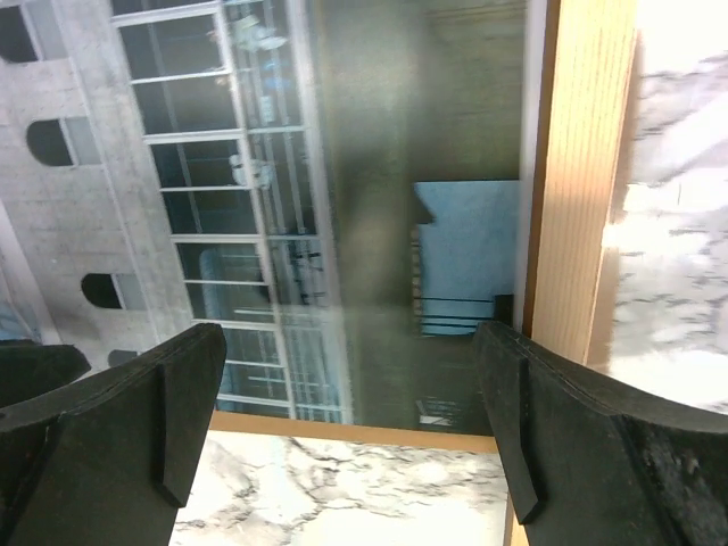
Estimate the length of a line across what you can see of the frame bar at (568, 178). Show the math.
True span ≈ 1.8 cm
Edge pixels: (544, 176), (613, 182)
Apparent span = √((613 − 544)² + (182 − 176)²) = 69 px
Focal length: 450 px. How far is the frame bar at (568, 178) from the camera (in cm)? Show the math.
Depth = focal length × true span / apparent span = 450 × 1.8 / 69 = 11.7 cm
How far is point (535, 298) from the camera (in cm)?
13.9
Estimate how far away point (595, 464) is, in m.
0.074
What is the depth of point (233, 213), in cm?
15.8
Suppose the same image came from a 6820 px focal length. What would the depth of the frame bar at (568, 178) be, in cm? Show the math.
Depth = focal length × true span / apparent span = 6820 × 1.8 / 69 = 177.9 cm
